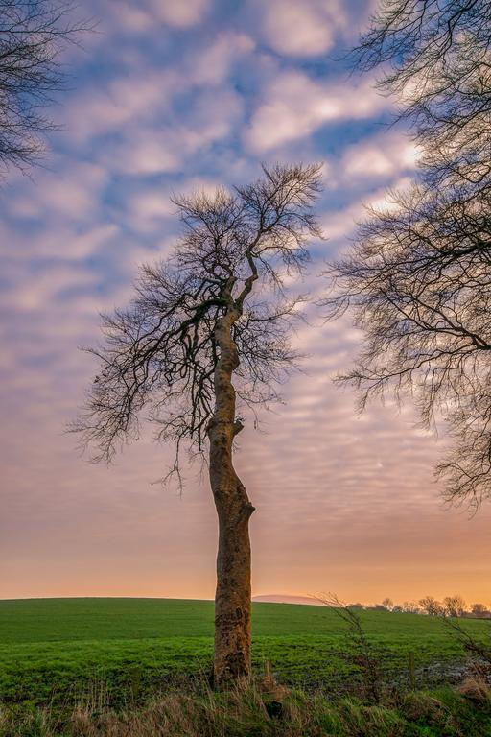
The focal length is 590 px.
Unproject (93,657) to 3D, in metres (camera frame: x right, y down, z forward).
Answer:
(-6.12, 11.64, 23.67)

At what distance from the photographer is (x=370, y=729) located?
589 cm

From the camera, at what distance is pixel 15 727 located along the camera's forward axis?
6.59m

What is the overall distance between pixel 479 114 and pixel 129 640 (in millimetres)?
30729

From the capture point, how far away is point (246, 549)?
1213 cm

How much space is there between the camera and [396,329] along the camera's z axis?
13172 mm

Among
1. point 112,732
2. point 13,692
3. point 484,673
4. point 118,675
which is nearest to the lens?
point 112,732

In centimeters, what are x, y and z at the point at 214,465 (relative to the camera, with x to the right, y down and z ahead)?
(-68, 213, 1288)

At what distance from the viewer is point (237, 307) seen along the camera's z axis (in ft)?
53.2

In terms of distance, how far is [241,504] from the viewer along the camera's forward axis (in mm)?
12445

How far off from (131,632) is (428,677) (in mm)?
24861

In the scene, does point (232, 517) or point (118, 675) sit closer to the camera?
point (232, 517)

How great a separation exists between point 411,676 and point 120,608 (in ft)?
160

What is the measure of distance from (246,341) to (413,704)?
1168cm

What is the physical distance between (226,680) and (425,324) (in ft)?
27.1

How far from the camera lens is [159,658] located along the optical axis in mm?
23469

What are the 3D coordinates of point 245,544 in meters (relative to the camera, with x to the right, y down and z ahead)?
(-0.01, 3.63, 12.12)

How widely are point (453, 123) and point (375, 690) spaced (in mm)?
8067

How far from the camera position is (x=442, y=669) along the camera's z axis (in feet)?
67.1

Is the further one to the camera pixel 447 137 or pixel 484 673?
pixel 447 137

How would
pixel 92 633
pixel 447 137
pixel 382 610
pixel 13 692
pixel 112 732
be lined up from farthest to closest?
pixel 382 610 > pixel 92 633 > pixel 13 692 > pixel 447 137 > pixel 112 732

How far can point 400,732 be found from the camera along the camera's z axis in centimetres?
595

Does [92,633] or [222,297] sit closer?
[222,297]
